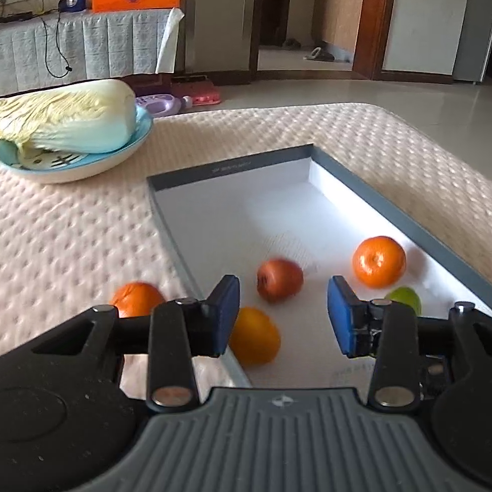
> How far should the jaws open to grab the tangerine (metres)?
Roughly 0.041 m
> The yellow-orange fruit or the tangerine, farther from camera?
The tangerine
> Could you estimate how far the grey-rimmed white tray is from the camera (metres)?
Roughly 0.297 m
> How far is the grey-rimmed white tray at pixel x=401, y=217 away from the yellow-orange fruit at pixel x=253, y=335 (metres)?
Roughly 0.159 m
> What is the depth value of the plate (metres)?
Roughly 0.343 m
